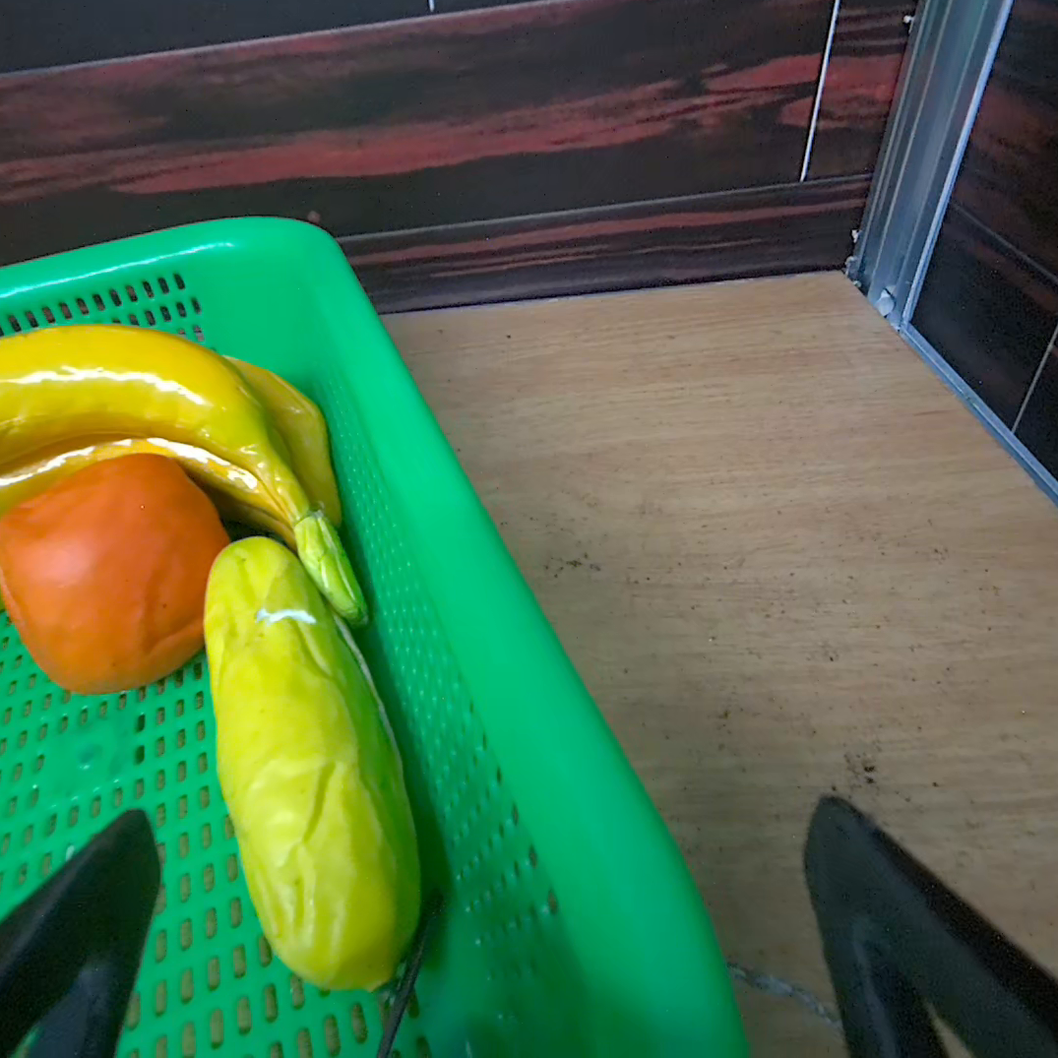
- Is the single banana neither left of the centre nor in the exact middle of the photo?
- no
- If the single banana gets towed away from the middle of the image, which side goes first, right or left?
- left
